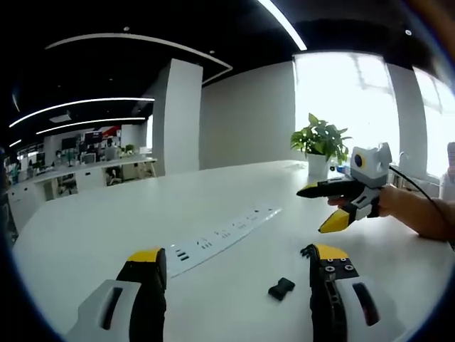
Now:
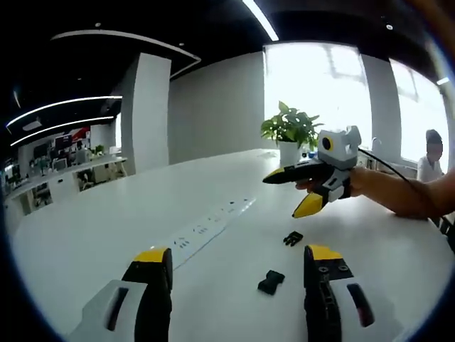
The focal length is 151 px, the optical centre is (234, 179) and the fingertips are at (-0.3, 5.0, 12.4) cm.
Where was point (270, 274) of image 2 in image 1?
[282, 281]
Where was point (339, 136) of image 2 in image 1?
[371, 153]
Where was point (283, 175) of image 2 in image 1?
[315, 190]
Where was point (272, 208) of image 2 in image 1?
[295, 219]
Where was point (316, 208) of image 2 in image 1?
[343, 225]
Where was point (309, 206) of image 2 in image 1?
[336, 223]
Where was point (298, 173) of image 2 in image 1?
[330, 189]
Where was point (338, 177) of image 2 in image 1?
[368, 195]
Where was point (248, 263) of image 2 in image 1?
[263, 270]
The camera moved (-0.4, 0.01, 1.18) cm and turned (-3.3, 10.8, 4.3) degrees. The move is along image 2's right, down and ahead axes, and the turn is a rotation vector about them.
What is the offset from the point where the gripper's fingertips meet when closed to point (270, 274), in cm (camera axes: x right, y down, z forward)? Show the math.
Same point in image 1: (282, 281)
Lens distortion: too large to triangulate
Estimated depth: about 13.8 cm
Right of the camera: about 3.9 cm
Down from the camera: about 10.4 cm
Offset = (right, down, depth) - fingertips = (3.9, 10.4, 13.8) - (-0.3, 5.0, 12.4) = (4.2, 5.4, 1.4) cm
Would the fingertips close on that exact spot? no
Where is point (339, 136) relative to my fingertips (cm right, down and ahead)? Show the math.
Same point in image 1: (371, 153)
Lens distortion: too large to triangulate
Estimated depth: about 19.8 cm
Right of the camera: about 17.3 cm
Down from the camera: about -7.1 cm
Offset = (right, down, depth) - fingertips = (17.3, -7.1, 19.8) - (-0.3, 5.0, 12.4) = (17.6, -12.1, 7.4) cm
Would the fingertips close on that exact spot? no
